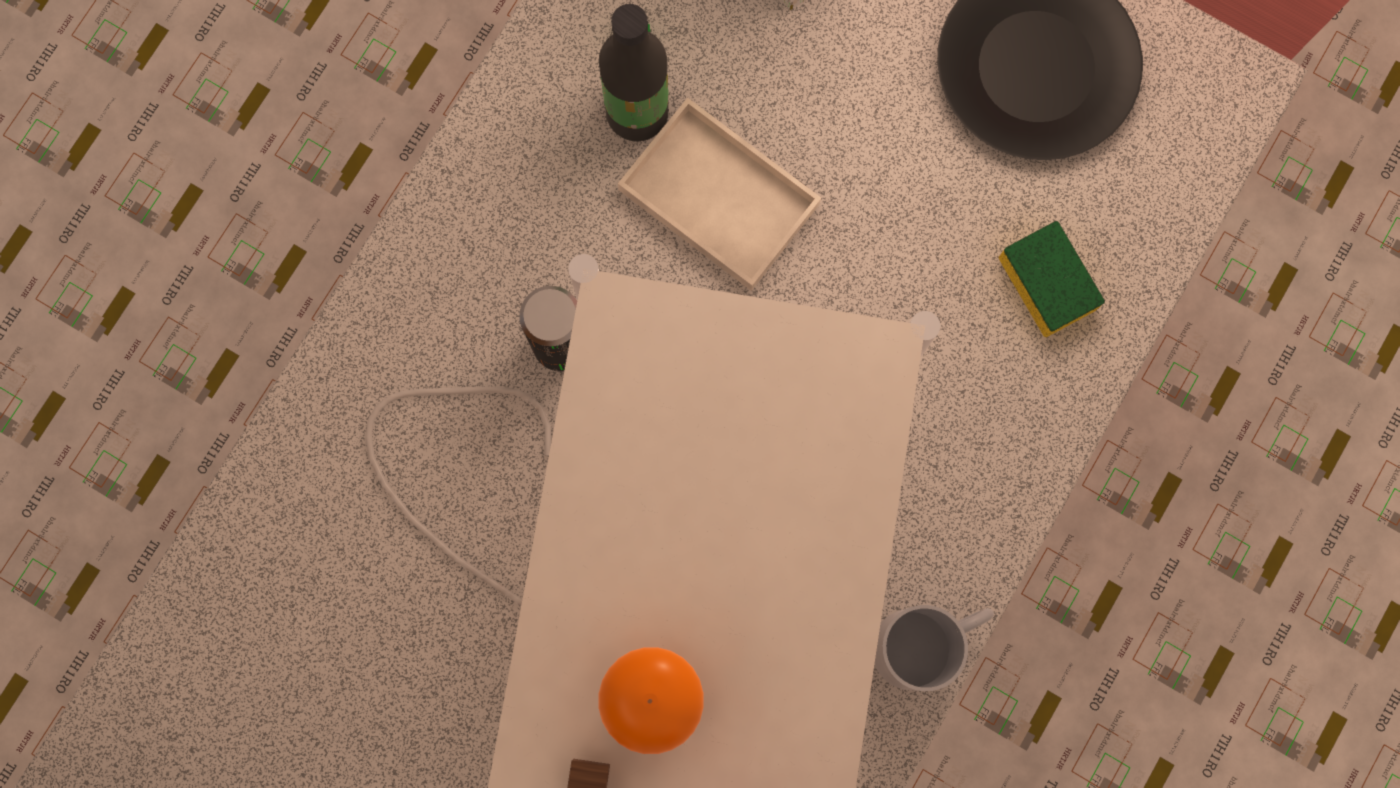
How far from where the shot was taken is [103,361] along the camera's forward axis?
236.6 cm

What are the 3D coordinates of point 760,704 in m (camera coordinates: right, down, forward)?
(0.037, 0.188, 1.053)

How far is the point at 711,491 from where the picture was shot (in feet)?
3.523

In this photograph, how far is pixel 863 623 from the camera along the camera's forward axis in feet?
3.483

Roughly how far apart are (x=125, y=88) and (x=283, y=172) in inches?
10.05

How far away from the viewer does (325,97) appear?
2.428m

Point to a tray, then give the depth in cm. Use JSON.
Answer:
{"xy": [719, 193], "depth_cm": 164.0}

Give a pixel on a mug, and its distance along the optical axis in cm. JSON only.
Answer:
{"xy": [924, 646], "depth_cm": 157.3}

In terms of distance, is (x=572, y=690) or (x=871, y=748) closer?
(x=572, y=690)

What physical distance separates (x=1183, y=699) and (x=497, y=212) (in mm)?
1211

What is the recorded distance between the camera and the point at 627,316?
1.091 m

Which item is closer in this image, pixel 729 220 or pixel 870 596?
pixel 870 596

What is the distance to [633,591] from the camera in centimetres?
106.4

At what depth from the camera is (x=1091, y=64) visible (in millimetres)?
1662

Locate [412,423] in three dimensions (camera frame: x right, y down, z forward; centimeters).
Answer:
(-26.6, 2.7, 160.6)

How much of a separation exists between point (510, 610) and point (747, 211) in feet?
1.416

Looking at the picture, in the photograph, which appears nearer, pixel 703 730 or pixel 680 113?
pixel 703 730

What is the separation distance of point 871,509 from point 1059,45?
29.77 inches

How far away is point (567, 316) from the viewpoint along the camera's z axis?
4.877ft
